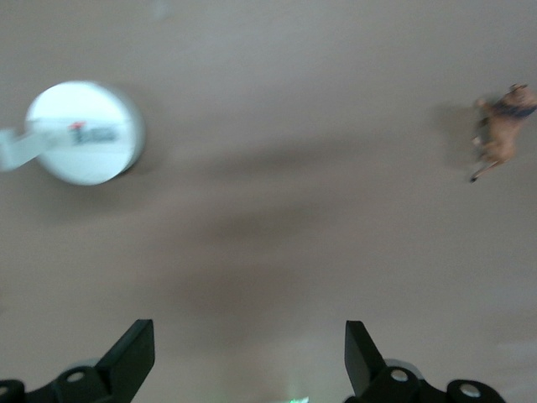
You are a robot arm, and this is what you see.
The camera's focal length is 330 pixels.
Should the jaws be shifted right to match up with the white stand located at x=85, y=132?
Nope.
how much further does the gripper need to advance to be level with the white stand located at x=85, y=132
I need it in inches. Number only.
9.2
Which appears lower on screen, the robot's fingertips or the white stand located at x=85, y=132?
The robot's fingertips.
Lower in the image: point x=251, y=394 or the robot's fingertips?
Point x=251, y=394.
